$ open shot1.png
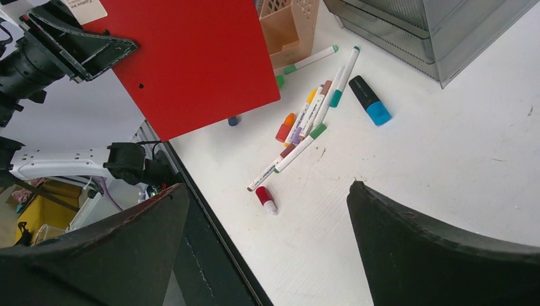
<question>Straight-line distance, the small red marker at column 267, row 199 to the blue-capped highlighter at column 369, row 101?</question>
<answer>Around 23.5 cm.</answer>
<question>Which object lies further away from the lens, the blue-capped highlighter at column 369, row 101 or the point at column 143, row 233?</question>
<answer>The blue-capped highlighter at column 369, row 101, by depth.</answer>
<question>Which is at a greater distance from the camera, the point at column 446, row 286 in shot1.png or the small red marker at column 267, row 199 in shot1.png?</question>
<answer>the small red marker at column 267, row 199 in shot1.png</answer>
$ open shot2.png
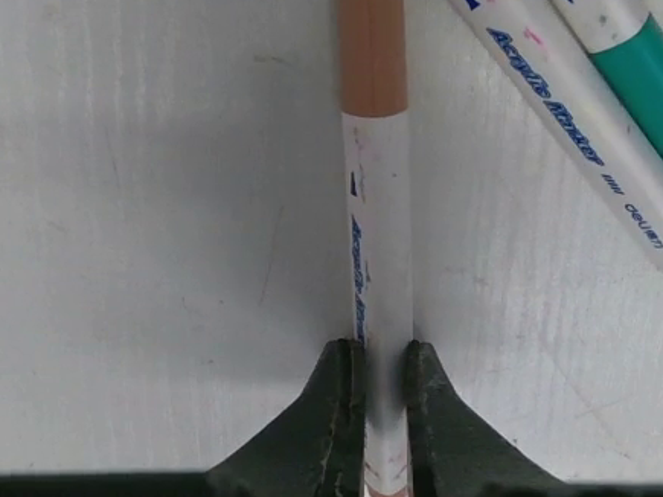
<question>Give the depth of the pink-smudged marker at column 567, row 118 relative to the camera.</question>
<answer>Somewhere near 12.4 cm.</answer>
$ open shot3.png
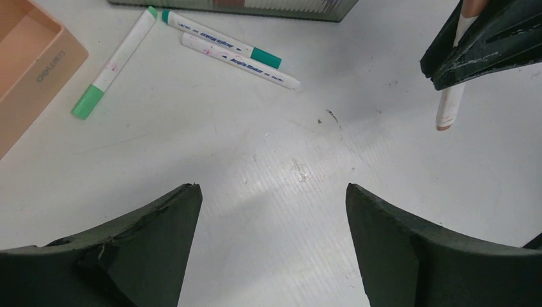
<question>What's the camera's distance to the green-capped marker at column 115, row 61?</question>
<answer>That's 24.9 cm.</answer>
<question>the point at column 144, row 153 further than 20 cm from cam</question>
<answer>Yes.</answer>
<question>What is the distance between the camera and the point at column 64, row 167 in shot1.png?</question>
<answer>About 59.7 cm from the camera.</answer>
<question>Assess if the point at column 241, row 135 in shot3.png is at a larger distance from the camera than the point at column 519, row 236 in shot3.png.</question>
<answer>No.</answer>
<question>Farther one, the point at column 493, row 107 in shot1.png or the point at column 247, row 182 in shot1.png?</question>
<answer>That's the point at column 247, row 182 in shot1.png.</answer>
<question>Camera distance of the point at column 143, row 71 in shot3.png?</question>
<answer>Looks like 26.1 cm.</answer>
